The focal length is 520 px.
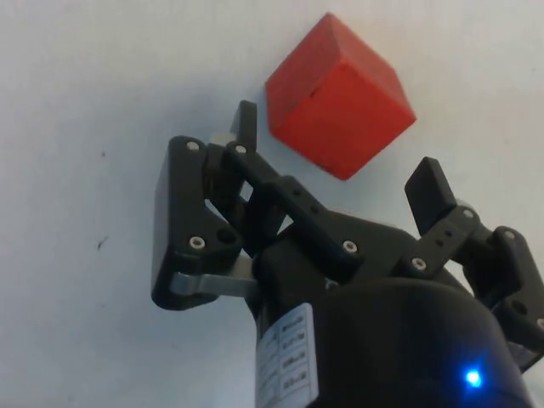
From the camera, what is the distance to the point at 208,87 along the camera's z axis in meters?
0.277

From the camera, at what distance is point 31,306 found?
0.390m

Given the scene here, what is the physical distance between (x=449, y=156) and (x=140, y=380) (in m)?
0.327

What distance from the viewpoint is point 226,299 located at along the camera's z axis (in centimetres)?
39.6

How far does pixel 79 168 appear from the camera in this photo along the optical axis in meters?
0.308

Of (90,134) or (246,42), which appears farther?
(90,134)

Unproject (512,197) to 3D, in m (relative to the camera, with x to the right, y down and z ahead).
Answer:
(0.155, -0.010, 0.340)

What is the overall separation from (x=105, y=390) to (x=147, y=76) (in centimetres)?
32.2

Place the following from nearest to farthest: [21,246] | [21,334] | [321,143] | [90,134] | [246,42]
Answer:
[321,143] → [246,42] → [90,134] → [21,246] → [21,334]

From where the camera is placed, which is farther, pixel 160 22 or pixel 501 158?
pixel 501 158

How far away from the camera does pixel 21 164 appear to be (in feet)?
0.999

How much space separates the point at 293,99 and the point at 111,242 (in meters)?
0.181

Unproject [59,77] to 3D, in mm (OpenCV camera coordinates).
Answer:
(-111, -70, 269)

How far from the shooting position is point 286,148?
30.5 centimetres

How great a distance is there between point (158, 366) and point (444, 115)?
0.316 metres

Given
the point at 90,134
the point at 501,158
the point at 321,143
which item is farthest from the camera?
the point at 501,158

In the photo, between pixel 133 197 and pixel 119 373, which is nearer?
pixel 133 197

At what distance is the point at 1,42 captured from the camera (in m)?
0.255

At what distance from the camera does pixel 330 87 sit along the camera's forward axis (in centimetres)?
22.0

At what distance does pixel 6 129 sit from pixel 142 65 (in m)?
0.088

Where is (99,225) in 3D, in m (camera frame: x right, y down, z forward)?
(-0.114, 0.008, 0.339)

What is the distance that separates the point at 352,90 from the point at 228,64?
3.06 inches

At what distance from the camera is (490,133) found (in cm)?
30.5
